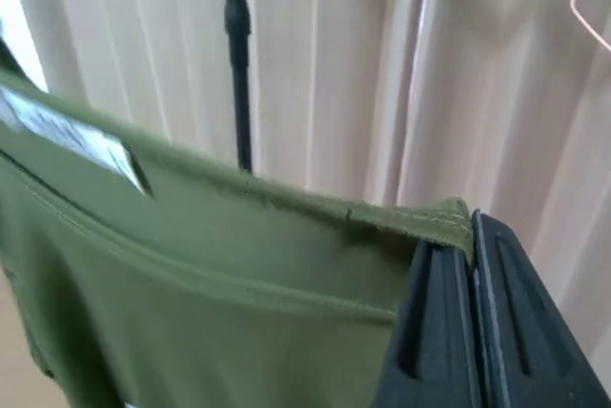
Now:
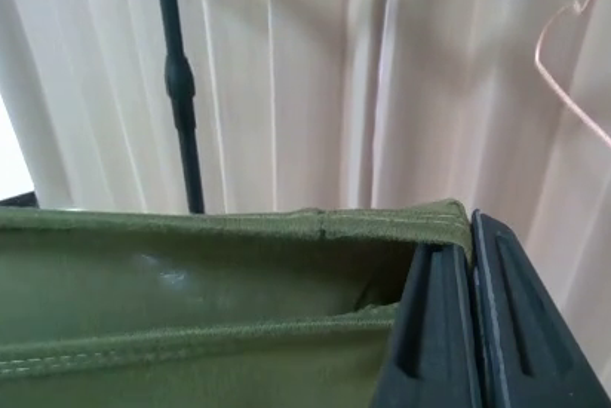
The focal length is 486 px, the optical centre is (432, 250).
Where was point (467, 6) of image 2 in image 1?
out of view
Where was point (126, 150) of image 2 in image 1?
[161, 99]
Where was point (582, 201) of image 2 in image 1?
[605, 151]
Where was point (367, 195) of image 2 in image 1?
[398, 144]
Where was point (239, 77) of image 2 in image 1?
[280, 27]
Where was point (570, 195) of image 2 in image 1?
[594, 145]
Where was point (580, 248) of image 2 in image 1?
[600, 197]
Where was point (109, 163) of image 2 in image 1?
[142, 112]
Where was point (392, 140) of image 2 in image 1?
[426, 90]
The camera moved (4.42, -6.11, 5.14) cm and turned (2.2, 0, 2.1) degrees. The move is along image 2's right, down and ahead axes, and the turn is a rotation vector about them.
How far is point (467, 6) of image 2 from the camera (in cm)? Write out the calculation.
Same point in image 1: out of view, so can't triangulate
Estimated depth ≈ 60.1 cm
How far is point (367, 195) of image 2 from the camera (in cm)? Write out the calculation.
Same point in image 1: (398, 144)
Lens distortion: small
With the camera's turn undone = (398, 144) rotated by (-2.2, 0, -2.1) degrees = (395, 165)
Disparity in y = 165 − 195 = -30 px
Pixels from centre = 165 − 250 = -85 px
Depth = (focal length × move down − pixels from centre × move ahead) / disparity = (486 × (-6.11) − (-85) × 5.14) / (-30) = (-2969.46 − (-436.9)) / (-30) = -2532.56 / (-30) = 84.4 cm
